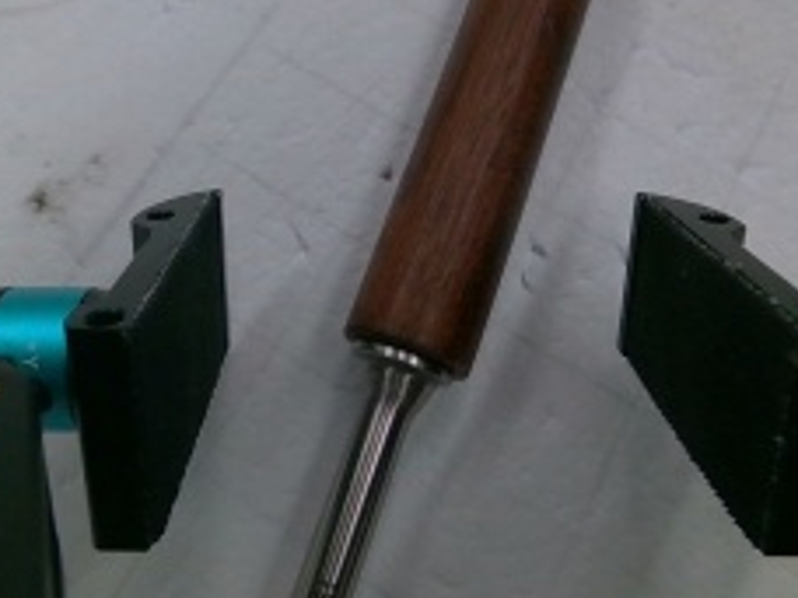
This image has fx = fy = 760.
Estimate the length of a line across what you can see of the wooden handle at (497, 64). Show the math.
Physical size ~ 1.6 cm
Opposite edges: (454, 50), (557, 84)
Size in the image = sqrt((557 - 454)**2 + (84 - 50)**2) = 108 px
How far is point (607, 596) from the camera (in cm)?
10.0
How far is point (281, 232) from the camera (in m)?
0.12
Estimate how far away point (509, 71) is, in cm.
10.7
